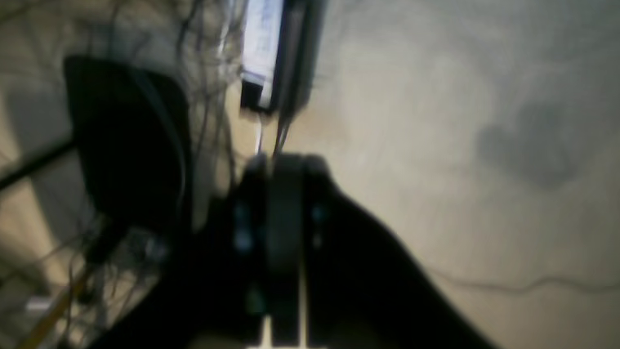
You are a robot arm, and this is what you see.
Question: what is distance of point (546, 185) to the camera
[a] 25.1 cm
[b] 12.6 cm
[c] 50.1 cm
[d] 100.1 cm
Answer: a

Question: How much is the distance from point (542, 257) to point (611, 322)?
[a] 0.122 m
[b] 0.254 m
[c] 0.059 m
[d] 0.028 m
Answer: c

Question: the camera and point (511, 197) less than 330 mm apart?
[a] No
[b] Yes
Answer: b

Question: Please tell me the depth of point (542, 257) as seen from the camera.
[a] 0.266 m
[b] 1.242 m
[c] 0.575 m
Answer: a

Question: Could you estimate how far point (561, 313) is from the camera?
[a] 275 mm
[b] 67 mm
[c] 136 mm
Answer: a

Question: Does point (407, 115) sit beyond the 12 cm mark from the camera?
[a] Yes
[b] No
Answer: a

